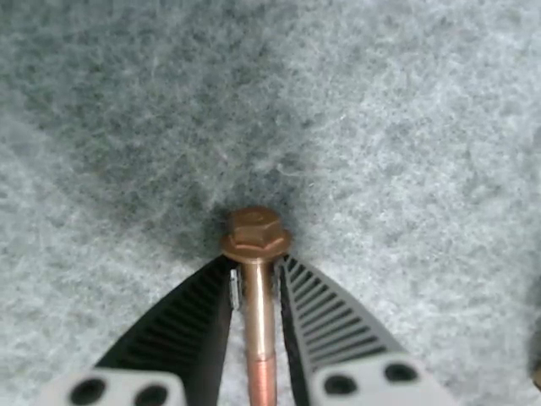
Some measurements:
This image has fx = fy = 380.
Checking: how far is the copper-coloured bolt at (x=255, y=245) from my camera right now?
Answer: 4.2 inches
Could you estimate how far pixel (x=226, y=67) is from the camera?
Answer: 4.1 inches
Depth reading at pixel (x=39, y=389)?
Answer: 4.9 inches
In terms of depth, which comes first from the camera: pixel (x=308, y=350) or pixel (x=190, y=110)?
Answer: pixel (x=308, y=350)
